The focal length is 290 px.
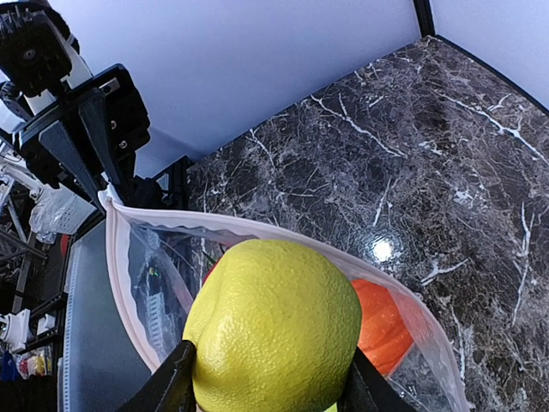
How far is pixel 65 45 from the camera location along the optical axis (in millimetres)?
126

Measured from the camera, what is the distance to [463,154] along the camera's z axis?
383 millimetres

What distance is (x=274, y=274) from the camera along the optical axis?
0.083 m

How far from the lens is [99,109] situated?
0.160 m

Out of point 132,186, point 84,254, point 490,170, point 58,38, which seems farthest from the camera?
point 84,254

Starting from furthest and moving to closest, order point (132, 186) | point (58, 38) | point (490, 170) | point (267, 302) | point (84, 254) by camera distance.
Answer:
point (84, 254) > point (490, 170) > point (132, 186) > point (58, 38) > point (267, 302)

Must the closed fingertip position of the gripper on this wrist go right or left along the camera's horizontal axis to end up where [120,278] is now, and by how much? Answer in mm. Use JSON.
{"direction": "left", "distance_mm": 73}

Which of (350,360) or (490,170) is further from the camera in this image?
(490,170)

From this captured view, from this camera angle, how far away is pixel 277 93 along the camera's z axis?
0.662 m

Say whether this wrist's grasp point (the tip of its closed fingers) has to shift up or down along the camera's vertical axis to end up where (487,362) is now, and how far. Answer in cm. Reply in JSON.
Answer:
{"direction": "down", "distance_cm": 12.9}

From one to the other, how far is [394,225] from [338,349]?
356 mm

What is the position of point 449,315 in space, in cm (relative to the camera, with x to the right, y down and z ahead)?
(22.3, 13.3, 29.3)

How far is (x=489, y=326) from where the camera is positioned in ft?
0.850

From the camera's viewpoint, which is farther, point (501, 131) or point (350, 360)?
point (501, 131)

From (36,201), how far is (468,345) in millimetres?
1560

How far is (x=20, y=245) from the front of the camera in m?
2.556

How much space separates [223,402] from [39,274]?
3.736m

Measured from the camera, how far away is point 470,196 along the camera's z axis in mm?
349

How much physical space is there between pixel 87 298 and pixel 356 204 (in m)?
0.698

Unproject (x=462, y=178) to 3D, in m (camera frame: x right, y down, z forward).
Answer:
(0.291, -0.042, 0.368)

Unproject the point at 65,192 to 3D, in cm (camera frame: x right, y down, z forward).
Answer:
(-60.7, -4.1, 74.5)

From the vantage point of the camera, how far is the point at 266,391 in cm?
6.9

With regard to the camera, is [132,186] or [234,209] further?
[234,209]

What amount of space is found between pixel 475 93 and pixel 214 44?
52.5 centimetres

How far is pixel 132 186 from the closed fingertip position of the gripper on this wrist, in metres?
0.139

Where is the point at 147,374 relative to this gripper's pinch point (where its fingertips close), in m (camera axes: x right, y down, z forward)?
(-0.220, 0.257, 0.355)

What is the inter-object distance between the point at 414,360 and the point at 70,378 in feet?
2.479
